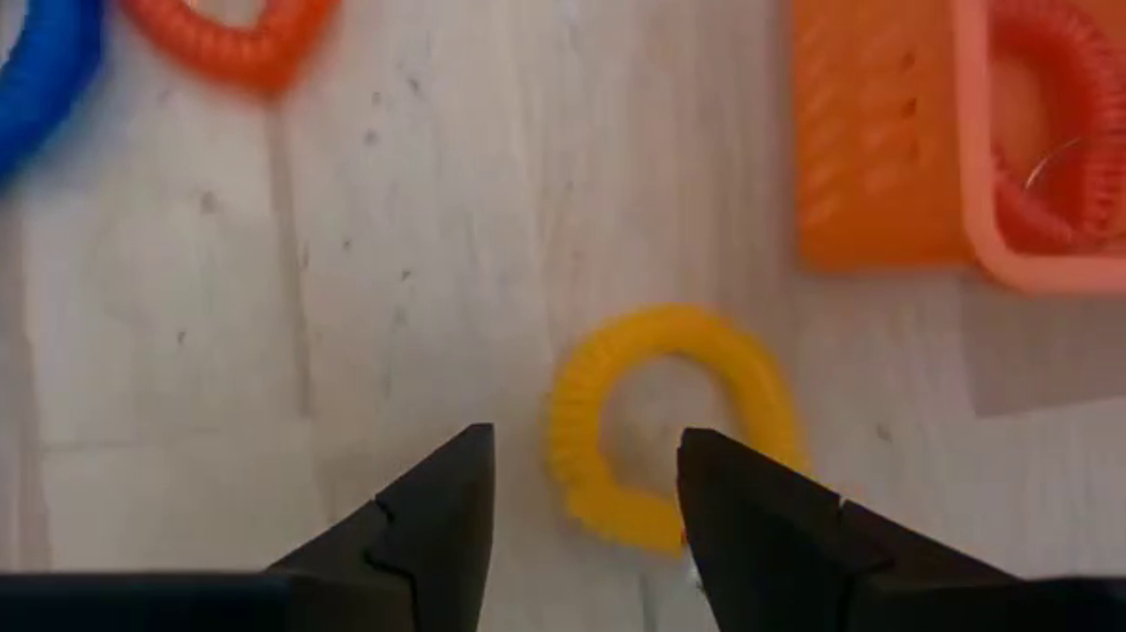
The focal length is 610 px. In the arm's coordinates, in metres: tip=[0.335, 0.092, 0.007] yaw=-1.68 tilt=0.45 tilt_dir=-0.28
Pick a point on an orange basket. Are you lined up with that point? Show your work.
Orange basket: at (872, 140)
Where the gripper would land: (580, 442)
Gap right in the picture ≈ 0.046 m
Gap up in the picture ≈ 0.050 m
Picture right, in the arm's axes = (cos(yaw), sin(yaw)) = (cos(-1.68), sin(-1.68)) = (-0.109, -0.994)
Picture up, in the arm's axes = (-sin(yaw), cos(yaw)) = (0.994, -0.109)
Move = gap right × picture right + gap up × picture up = 0.046 × (-0.109, -0.994) + 0.050 × (0.994, -0.109) = (0.045, -0.051) m
Target = tip + move = (0.335, 0.092) + (0.045, -0.051) = (0.380, 0.041) m
Distance to move = √(0.045² + (-0.051)²) = 0.068 m
Lined up (within 0.02 m)? 0.068 ≥ 0.02, so no
